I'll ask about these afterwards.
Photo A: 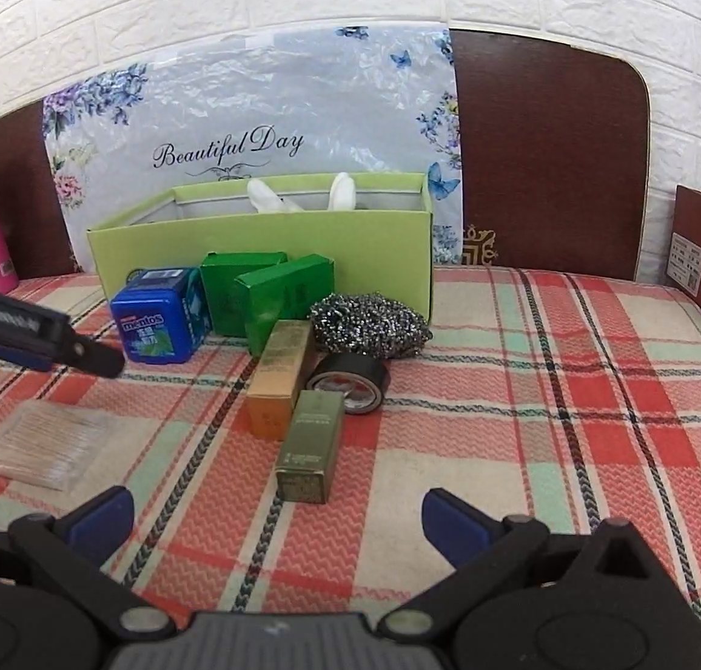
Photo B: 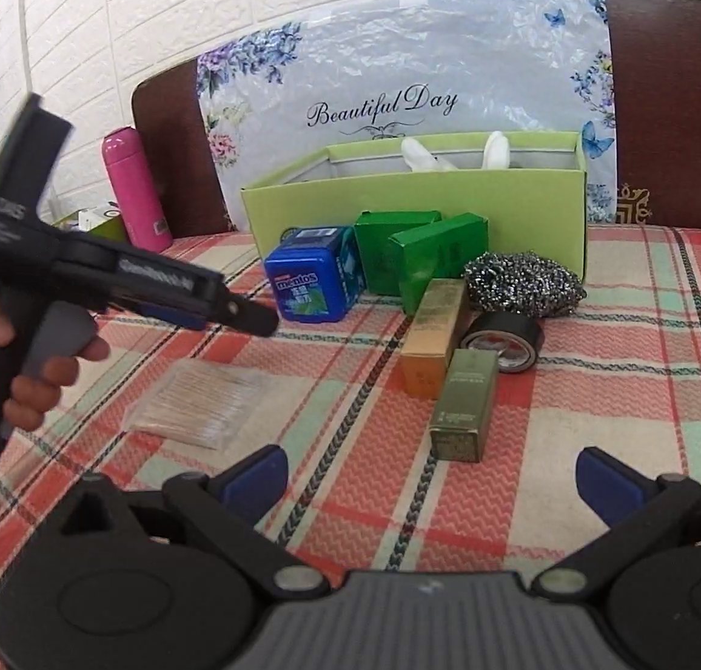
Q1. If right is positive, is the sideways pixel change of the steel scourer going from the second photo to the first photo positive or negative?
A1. Negative

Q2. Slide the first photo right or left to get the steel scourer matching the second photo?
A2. Right

